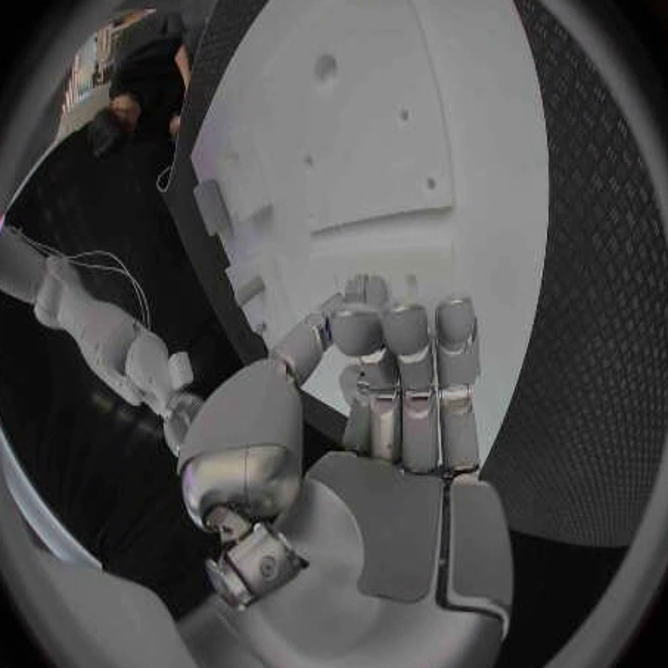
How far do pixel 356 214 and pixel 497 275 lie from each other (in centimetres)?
9.0

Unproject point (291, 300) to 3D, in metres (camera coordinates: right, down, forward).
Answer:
(-0.050, -0.031, 0.230)

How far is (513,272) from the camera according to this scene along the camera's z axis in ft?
0.267

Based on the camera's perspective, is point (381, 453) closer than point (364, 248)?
Yes

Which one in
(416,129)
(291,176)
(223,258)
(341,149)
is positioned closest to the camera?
(416,129)

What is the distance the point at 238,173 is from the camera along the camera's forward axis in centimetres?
15.6

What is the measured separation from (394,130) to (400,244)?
53 mm

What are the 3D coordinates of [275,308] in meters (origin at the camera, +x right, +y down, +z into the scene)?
(-0.075, -0.026, 0.251)

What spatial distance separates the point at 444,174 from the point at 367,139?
0.045 meters

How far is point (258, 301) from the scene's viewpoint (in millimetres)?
270

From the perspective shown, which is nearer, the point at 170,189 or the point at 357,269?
the point at 357,269

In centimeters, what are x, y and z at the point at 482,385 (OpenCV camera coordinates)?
(11.3, 3.1, 12.7)

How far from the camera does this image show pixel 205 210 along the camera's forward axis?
0.209 meters

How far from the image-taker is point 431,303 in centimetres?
11.8

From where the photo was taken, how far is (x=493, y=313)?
0.100m

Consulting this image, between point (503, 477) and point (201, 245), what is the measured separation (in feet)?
1.983

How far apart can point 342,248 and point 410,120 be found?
0.293 feet

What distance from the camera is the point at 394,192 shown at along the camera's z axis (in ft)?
0.324

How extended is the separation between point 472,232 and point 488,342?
0.196 ft

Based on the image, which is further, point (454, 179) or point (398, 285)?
point (398, 285)

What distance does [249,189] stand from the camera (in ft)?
0.520

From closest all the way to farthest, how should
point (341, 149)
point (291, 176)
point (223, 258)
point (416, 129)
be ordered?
1. point (416, 129)
2. point (341, 149)
3. point (291, 176)
4. point (223, 258)

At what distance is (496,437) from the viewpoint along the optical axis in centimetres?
14.2
